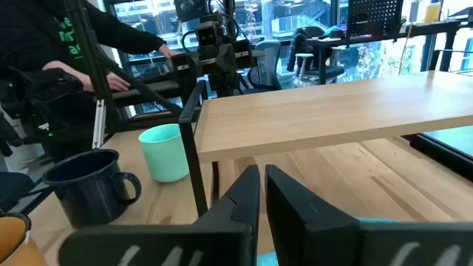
Query: Which way would a fan aimed from the black mug @ (84, 179) at the teal mug @ (161, 172) push the air, right or left as seen by the camera?
A. left
B. right
Result: B.
Query: Scanning the photo from top to bottom, which of the teal mug @ (161, 172) or the amber mug @ (20, 253) would you reach last?
A. the amber mug
B. the teal mug
Result: A.
Query: If the teal mug @ (161, 172) is the target, is a leftward correction in the camera view the wrong move?
A. no
B. yes
Result: A.
Query: Which vertical edge of the frame is the closest one to the black mug @ (84, 179), right or left?
A. left
B. right
Result: A.
Query: Relative to the handle @ (128, 176), is steering to the right a move away from or toward it?
A. toward
B. away from
Result: B.
Query: If this photo were flipped upside down, would the amber mug @ (20, 253) appear below the handle @ (128, 176)?
A. no
B. yes
Result: A.
